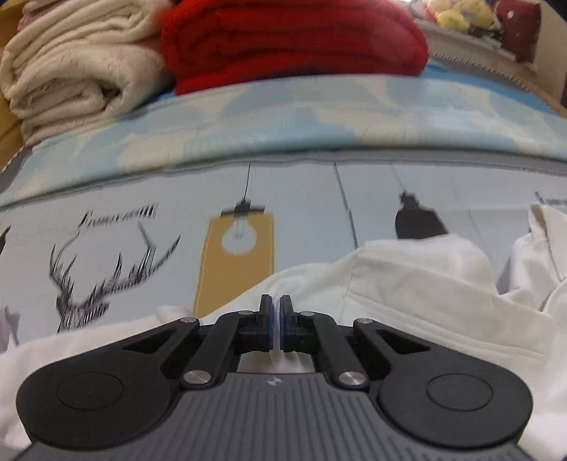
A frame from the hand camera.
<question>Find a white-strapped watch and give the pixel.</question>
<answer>I don't see the white-strapped watch anywhere in the frame.</answer>
<question>Find a red blanket. Give the pixel, then the depth in cm.</question>
<answer>[291, 39], 44 cm</answer>
